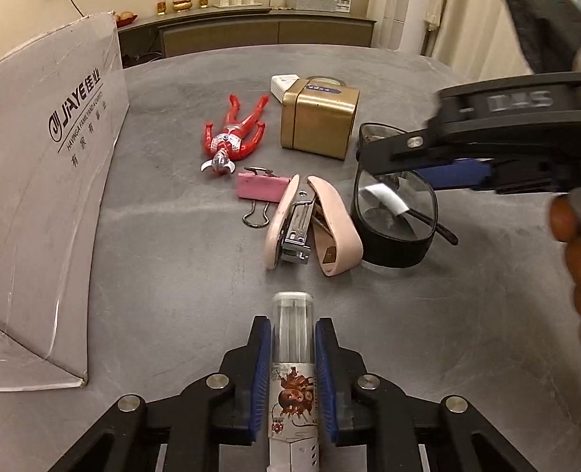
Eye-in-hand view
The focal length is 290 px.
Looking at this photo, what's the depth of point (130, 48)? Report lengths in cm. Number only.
121.6
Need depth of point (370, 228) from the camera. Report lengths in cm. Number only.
14.5
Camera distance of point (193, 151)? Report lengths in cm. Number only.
21.9
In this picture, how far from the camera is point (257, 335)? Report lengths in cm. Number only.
10.4
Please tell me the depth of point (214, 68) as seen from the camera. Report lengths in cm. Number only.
36.2
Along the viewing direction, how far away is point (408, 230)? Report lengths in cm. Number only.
15.3
